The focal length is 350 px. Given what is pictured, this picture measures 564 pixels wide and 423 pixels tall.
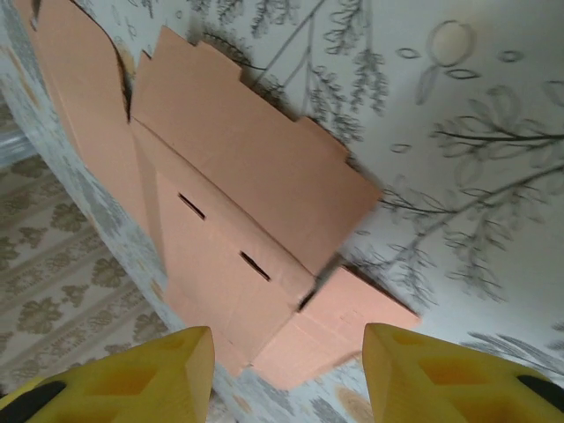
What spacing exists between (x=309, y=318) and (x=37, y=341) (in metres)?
0.667

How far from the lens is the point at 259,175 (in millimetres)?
130

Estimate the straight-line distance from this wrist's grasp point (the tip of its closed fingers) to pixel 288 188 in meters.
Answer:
0.054

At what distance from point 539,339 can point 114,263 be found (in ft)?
2.458

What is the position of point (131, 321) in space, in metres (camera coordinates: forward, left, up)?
(0.684, 0.306, -0.220)

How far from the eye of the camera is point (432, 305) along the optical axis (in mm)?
115

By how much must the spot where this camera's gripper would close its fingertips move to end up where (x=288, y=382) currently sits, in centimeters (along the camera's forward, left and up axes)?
(15.8, -0.2, -9.0)

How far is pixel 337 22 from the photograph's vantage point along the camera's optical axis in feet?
0.283

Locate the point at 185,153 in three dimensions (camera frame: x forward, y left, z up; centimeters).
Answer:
(15.1, 4.4, 2.5)

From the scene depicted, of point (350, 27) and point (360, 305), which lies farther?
point (360, 305)

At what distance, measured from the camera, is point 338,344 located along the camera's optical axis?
6.52 inches

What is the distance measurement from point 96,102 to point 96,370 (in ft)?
0.672

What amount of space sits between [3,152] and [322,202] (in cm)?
80.8

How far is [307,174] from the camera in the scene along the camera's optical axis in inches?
4.62

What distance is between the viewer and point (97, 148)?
10.76 inches

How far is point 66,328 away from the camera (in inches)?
25.06

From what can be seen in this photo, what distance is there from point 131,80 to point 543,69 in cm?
18.6

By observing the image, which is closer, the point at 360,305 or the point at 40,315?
the point at 360,305

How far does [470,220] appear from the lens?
89 mm

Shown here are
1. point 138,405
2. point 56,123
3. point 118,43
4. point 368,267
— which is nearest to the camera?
point 138,405

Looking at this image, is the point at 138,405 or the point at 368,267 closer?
the point at 138,405

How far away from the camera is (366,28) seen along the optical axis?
0.082m

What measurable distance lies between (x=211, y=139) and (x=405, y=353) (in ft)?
0.340

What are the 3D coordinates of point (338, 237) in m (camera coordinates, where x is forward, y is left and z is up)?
(0.122, -0.019, -0.009)

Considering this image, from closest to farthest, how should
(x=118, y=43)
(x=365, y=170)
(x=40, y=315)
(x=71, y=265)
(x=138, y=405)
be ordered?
(x=138, y=405) → (x=365, y=170) → (x=118, y=43) → (x=40, y=315) → (x=71, y=265)

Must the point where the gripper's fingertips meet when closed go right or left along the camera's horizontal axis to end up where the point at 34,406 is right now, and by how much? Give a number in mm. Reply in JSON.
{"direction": "left", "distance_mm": 44}

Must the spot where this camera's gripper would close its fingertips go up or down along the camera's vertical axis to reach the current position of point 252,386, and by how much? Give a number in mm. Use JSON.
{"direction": "down", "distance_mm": 159}
